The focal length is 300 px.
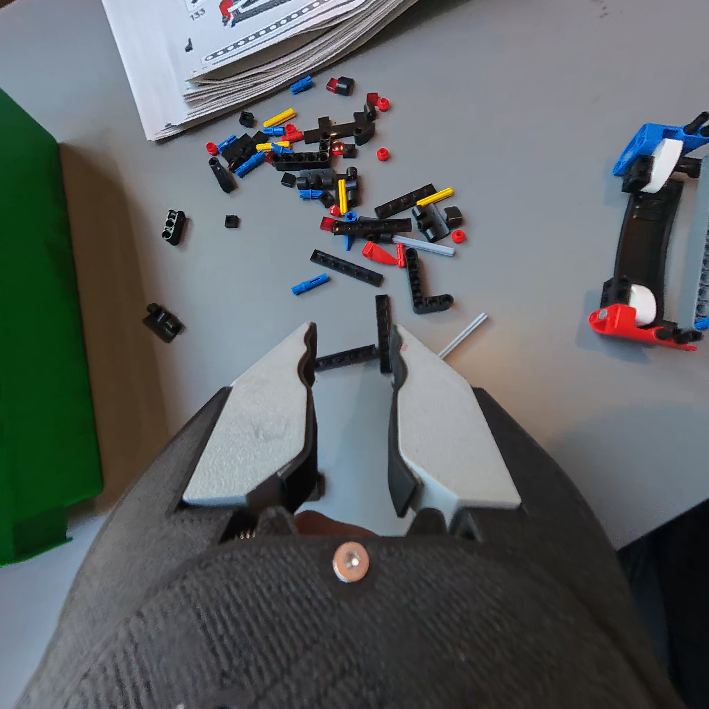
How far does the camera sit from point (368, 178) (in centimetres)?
20.0

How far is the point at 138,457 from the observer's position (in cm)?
18.5

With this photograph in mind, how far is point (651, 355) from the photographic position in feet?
0.540

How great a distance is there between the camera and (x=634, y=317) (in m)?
0.146

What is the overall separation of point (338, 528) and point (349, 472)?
1.17 inches

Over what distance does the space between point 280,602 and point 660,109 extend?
31.2 centimetres

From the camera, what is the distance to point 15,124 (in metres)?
0.195

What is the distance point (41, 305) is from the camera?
17.6 cm

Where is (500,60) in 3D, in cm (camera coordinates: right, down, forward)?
(9.9, -20.0, 20.3)

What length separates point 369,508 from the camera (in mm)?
167

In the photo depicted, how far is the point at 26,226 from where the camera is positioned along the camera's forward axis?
18.2cm

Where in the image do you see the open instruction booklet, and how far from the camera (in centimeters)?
[245, 42], 20.4 centimeters

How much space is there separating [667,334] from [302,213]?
210mm

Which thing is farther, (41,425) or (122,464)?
(122,464)

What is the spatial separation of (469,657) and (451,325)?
15.6 centimetres

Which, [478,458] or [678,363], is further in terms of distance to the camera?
[678,363]

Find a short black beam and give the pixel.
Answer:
(383, 333)

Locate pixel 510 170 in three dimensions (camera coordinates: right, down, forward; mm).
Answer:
(100, -118, 190)

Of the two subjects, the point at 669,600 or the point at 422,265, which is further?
the point at 669,600
